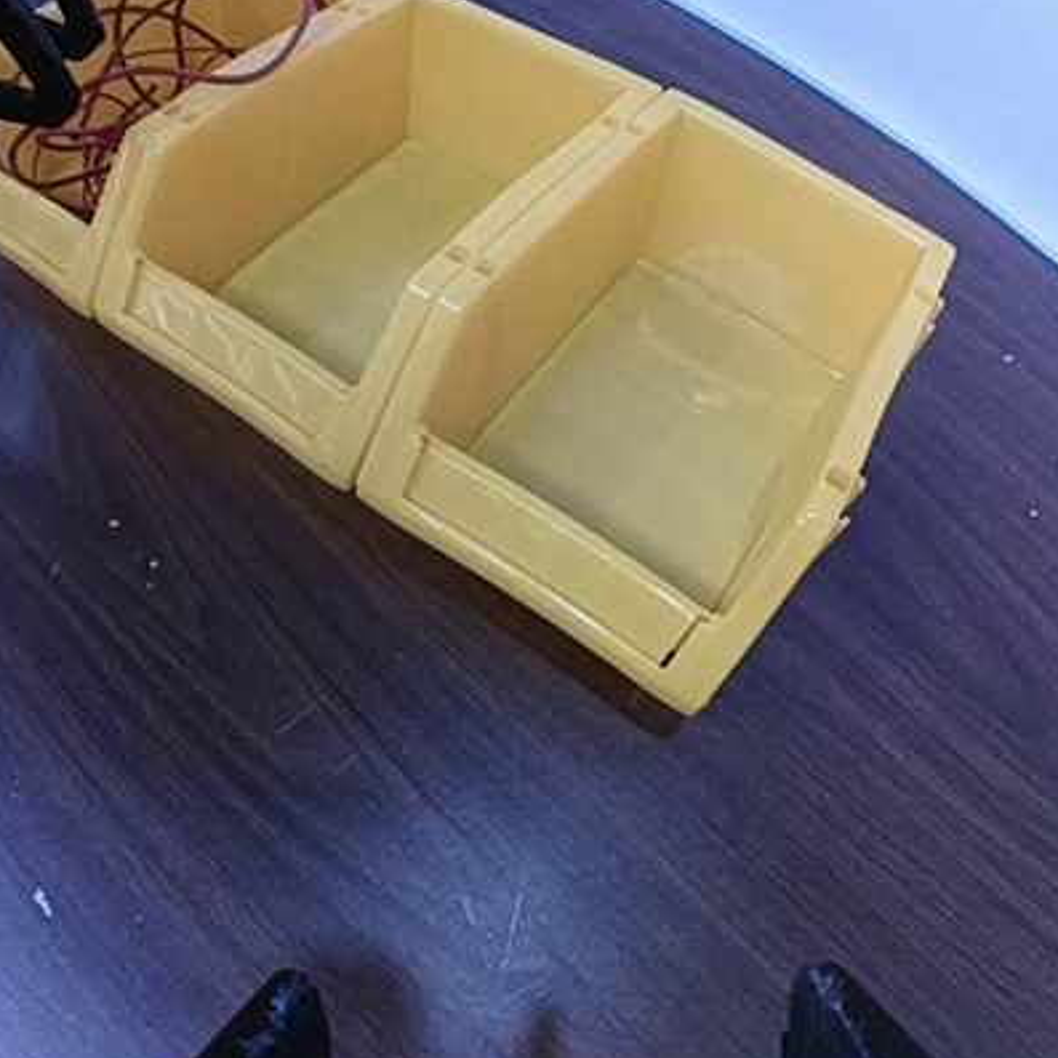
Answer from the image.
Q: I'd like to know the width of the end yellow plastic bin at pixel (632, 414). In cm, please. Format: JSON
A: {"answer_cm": 12.1}
